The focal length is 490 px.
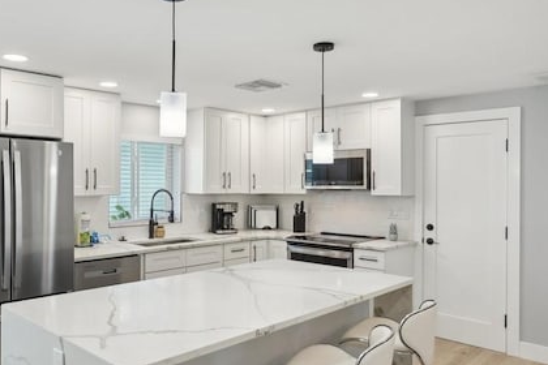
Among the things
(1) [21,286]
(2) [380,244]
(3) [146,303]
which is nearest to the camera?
(3) [146,303]

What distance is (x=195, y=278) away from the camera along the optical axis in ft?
8.92

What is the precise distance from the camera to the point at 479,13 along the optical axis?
98.6 inches

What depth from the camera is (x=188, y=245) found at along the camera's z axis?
4.44 metres

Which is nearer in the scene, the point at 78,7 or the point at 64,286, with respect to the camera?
the point at 78,7

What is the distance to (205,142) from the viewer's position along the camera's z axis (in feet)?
16.8

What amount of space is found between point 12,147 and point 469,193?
390 cm

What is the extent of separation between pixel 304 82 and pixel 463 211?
6.53 ft

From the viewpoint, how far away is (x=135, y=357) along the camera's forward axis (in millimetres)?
1459

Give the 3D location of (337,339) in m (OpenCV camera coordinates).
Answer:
(0.35, 0.89, 2.79)

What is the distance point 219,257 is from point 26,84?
243 cm

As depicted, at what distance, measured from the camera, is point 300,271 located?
296 cm

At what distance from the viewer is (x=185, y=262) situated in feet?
14.5

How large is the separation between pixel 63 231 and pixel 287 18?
2164 millimetres

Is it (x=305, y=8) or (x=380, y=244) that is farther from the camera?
(x=380, y=244)

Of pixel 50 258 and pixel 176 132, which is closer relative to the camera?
pixel 176 132

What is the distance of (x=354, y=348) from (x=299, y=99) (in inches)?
101

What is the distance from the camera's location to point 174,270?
430 cm

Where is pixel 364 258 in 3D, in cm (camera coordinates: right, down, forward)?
(82, 71, 460)

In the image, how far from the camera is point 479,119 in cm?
465

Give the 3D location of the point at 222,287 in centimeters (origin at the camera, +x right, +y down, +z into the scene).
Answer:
(-27, 54, 248)

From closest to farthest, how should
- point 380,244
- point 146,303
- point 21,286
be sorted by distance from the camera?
point 146,303
point 21,286
point 380,244

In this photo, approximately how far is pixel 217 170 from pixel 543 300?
10.5ft
